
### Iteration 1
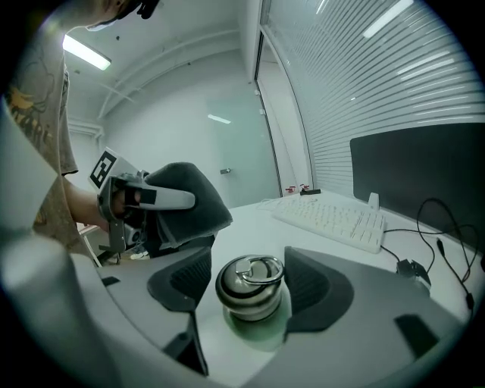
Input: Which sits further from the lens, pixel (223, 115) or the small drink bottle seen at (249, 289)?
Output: pixel (223, 115)

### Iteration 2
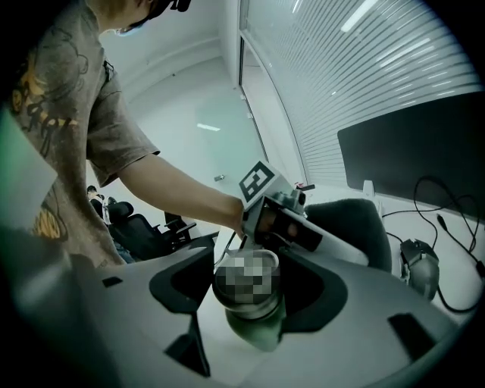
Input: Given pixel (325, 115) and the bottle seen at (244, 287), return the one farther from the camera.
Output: pixel (325, 115)
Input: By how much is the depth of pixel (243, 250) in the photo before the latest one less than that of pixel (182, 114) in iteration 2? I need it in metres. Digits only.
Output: 1.318

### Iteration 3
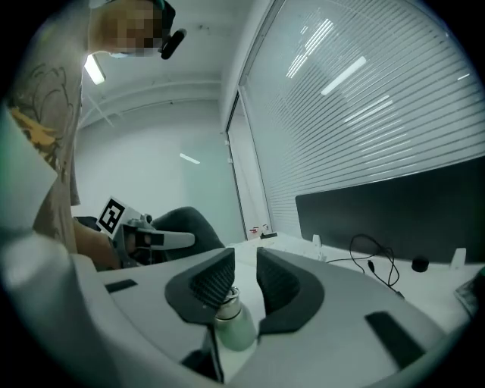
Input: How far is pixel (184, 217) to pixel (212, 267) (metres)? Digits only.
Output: 0.145
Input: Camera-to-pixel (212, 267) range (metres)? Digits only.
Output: 0.072
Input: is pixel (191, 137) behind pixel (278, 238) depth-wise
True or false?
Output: true
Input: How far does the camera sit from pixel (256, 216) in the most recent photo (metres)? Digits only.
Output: 2.170
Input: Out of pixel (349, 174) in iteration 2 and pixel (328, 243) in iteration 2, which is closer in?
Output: pixel (328, 243) in iteration 2
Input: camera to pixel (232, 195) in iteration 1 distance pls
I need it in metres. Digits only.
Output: 1.867
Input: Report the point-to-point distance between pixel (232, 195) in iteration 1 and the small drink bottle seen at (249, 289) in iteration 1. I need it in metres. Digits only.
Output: 1.818
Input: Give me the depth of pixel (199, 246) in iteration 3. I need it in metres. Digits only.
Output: 0.183
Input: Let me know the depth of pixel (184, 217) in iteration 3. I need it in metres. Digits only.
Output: 0.190
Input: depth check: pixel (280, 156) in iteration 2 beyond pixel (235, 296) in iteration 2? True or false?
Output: true
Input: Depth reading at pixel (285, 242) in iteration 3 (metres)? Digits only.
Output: 0.610
